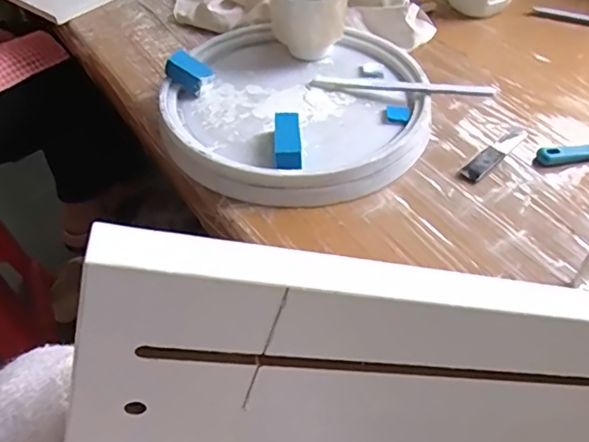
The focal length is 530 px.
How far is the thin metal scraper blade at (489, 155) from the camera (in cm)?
56.0
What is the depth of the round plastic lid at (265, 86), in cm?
58.4
